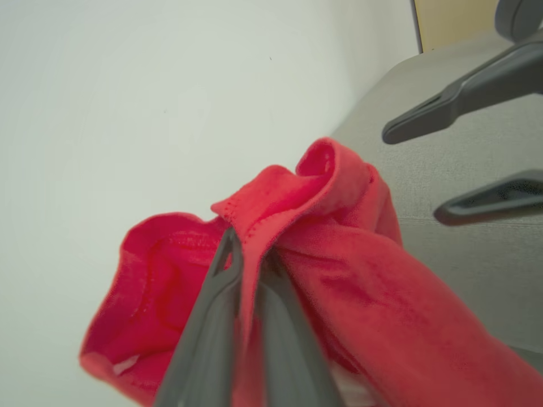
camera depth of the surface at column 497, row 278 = 36 centimetres.
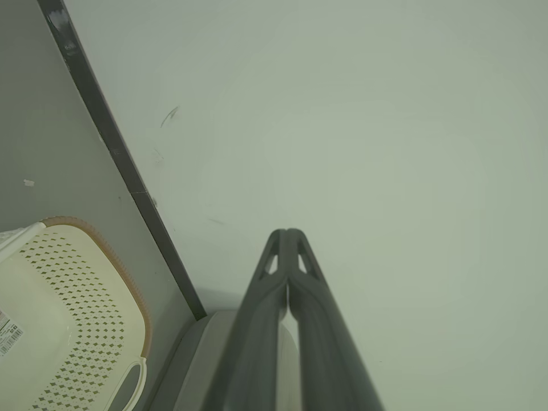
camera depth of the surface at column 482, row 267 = 61 centimetres.
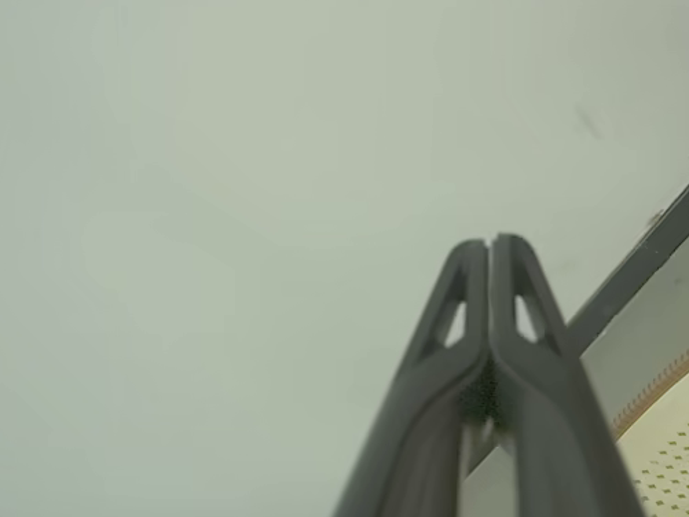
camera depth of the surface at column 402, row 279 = 76 centimetres.
